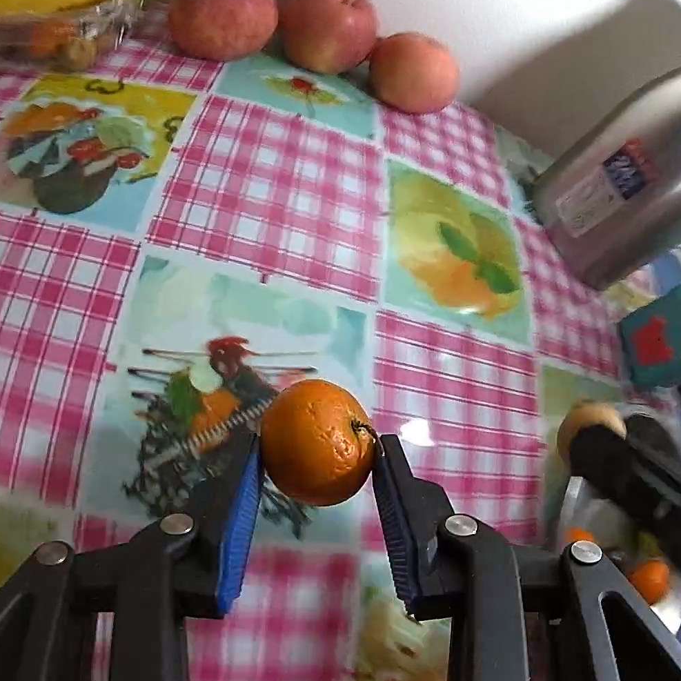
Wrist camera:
Q1. What's the orange located at (314, 430)'s width?
A1. Around 3.2 cm.

Q2. What's the distance to the orange located at (314, 430) from the camera position?
A2. Around 11.5 cm.

